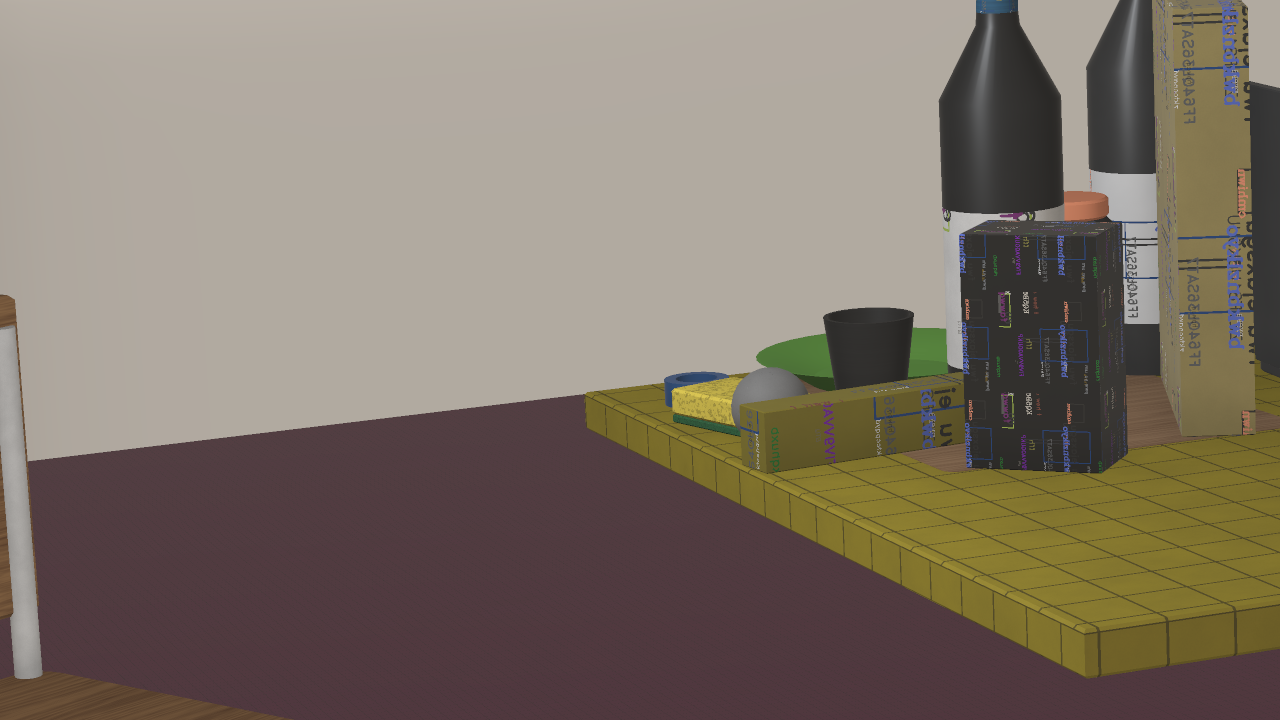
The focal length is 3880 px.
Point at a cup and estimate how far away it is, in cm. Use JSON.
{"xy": [869, 345], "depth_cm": 281.1}
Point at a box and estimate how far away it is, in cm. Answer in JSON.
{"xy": [1204, 214], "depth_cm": 270.1}
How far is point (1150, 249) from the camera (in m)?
2.94
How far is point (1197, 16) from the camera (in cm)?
267.6
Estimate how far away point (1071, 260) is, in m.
2.61
